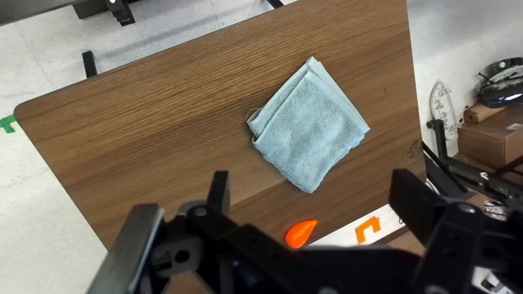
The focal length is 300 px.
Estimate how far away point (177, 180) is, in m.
0.508
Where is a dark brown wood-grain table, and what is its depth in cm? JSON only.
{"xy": [155, 122], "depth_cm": 46.6}
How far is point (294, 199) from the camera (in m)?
0.591
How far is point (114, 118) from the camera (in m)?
0.448
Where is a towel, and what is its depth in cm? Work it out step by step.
Location: (313, 130)
Opposite edges: (272, 163), (343, 93)
Apparent span = √((343 - 272)² + (163 - 93)²) = 100 px
Physical span ≈ 17.7 cm
Distance = focal length · physical span / apparent span = 300 · 17.7 / 100 = 53.1 cm
